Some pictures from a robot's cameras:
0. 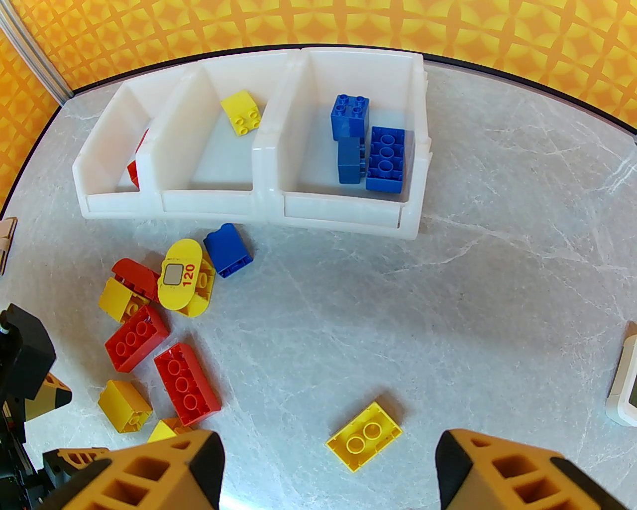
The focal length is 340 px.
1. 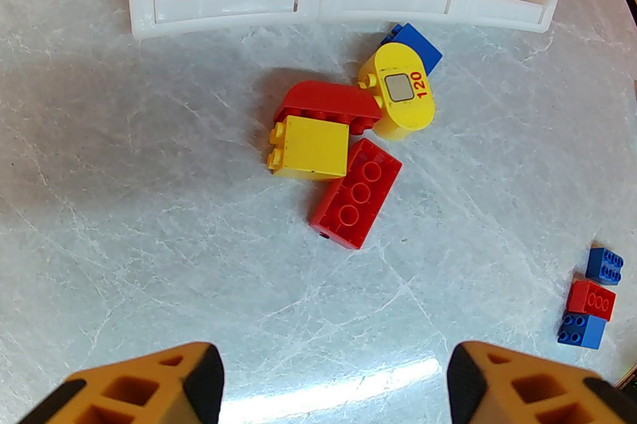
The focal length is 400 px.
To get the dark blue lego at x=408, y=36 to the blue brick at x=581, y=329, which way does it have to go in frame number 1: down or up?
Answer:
down
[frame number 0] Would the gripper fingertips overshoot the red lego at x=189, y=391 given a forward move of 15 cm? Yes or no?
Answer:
yes
